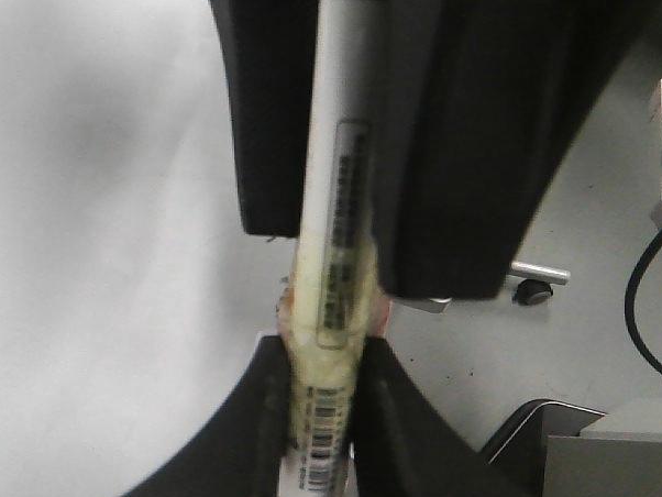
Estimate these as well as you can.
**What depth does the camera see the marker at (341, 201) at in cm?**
9.4 centimeters

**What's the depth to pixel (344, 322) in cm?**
10.1 centimeters

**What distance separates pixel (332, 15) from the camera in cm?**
8.6 centimeters

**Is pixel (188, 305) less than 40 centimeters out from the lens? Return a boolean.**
true

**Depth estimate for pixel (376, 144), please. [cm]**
9.1 centimeters

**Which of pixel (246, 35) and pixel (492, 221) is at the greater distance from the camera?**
pixel (246, 35)

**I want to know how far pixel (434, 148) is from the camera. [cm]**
7.5 centimeters

